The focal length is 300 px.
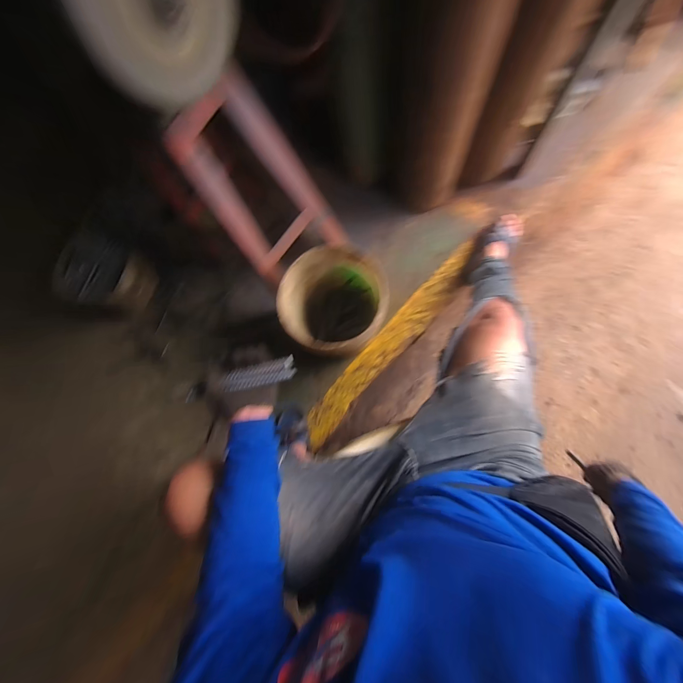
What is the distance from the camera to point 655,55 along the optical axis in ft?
3.823

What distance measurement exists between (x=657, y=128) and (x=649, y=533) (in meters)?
1.971

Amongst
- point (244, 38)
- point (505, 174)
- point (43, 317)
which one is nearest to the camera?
point (43, 317)

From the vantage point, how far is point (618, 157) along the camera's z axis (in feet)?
4.517

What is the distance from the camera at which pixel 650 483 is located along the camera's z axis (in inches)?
42.52

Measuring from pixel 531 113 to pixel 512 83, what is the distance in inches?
6.82

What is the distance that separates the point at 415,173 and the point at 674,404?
1343mm

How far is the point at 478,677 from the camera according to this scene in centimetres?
18.5

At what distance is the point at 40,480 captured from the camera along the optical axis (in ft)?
2.891

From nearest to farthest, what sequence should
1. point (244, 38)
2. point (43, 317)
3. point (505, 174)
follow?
point (43, 317) < point (244, 38) < point (505, 174)

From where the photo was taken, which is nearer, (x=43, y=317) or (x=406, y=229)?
(x=43, y=317)

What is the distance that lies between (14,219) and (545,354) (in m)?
1.679

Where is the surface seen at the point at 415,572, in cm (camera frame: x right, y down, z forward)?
(7.2, 22.5, 28.7)

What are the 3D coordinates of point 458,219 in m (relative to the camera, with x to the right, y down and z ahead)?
(0.437, -0.455, 1.103)

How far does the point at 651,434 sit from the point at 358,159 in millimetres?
1522

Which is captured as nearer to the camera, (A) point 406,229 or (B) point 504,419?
(B) point 504,419

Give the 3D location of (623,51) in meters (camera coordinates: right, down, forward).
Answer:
(1.139, -1.173, 1.197)

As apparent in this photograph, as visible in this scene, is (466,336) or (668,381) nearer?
(466,336)

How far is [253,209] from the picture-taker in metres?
1.095

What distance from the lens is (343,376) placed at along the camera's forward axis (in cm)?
106.5

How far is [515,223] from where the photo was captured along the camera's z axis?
105.1cm

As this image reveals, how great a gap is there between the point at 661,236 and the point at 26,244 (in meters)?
2.283

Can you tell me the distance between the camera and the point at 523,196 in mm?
1146
